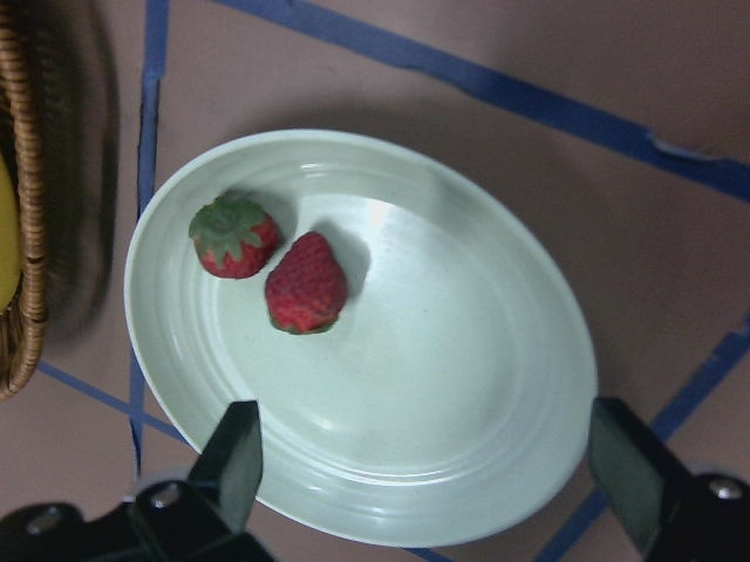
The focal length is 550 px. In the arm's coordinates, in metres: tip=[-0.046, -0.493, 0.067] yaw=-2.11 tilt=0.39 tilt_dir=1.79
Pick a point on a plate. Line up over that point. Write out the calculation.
Plate: pixel (425, 422)
Spot straight below the gripper: (461, 311)
Offset right in the image: about -0.014 m
Offset up in the image: about -0.061 m
Image right, in the arm's axes = (cos(yaw), sin(yaw)) = (cos(-2.11), sin(-2.11)) = (-0.513, -0.858)
Image up, in the arm's axes = (-sin(yaw), cos(yaw)) = (0.858, -0.513)
Move = offset right * image right + offset up * image up = -0.014 * (-0.513, -0.858) + (-0.061) * (0.858, -0.513) = (-0.045, 0.043) m
Target = tip + move = (-0.046, -0.493) + (-0.045, 0.043) = (-0.091, -0.450) m
Distance to move = sqrt((-0.045)^2 + 0.043^2) = 0.062 m
Lined up before the move (within 0.02 m)? 0.062 >= 0.02, so no
